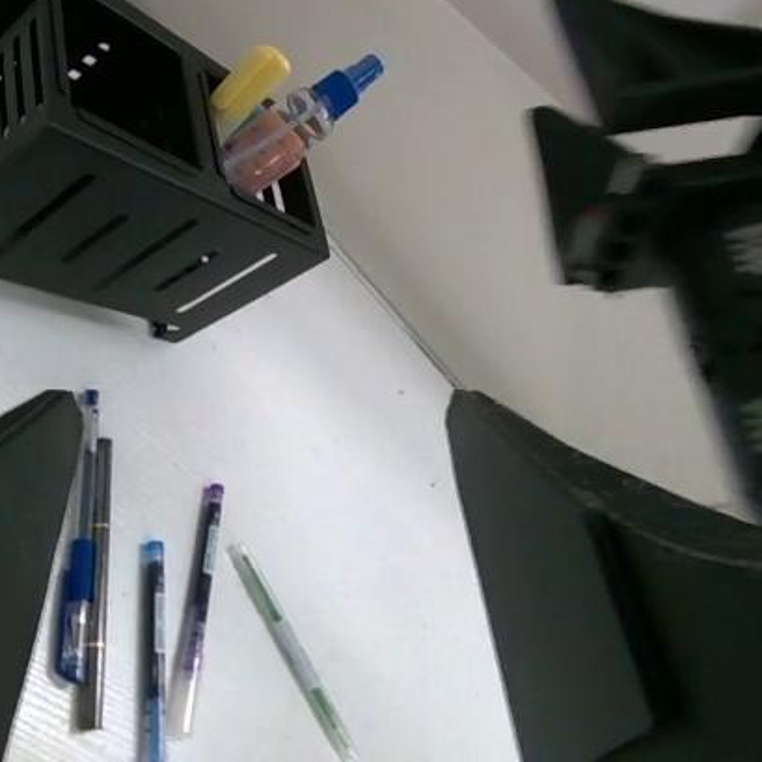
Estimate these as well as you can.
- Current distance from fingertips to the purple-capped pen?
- 28.5 cm.
